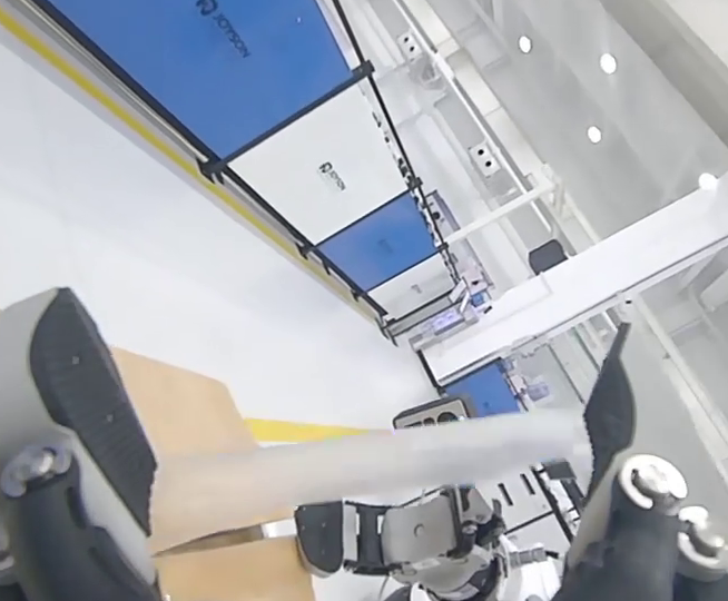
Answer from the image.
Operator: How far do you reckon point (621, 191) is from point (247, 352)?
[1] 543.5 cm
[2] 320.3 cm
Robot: 1
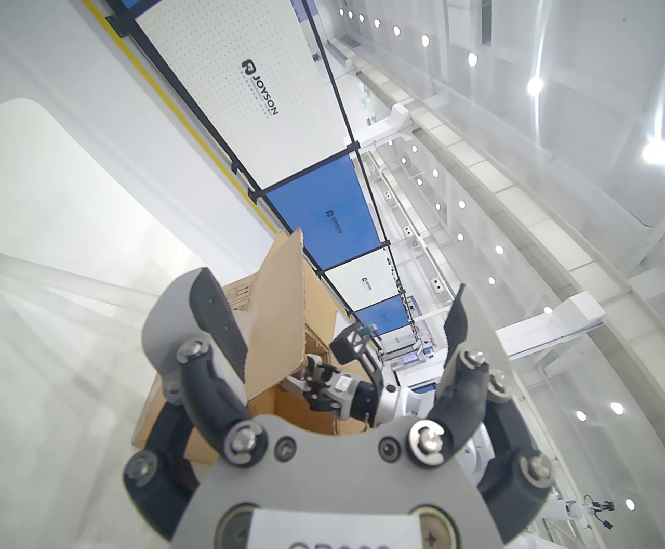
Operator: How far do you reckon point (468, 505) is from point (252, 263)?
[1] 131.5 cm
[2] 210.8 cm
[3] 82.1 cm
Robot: 2
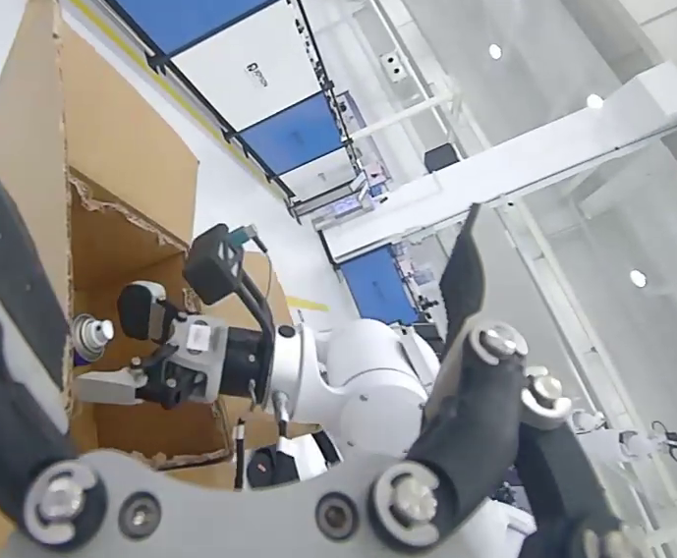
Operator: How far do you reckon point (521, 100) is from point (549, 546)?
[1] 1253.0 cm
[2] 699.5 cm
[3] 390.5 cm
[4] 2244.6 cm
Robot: 2
